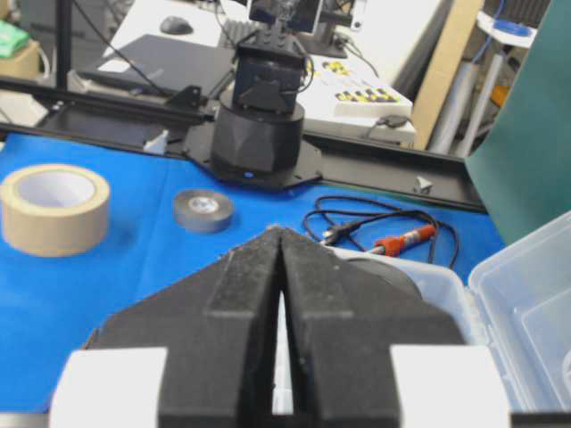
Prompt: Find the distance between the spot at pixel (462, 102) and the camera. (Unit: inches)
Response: approx. 86.8 in

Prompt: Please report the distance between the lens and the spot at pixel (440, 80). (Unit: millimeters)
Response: approx. 2188 mm

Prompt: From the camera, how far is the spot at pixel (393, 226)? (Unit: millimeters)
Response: approx. 747 mm

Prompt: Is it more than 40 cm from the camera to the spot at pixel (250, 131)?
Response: yes

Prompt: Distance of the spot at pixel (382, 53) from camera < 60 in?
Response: no

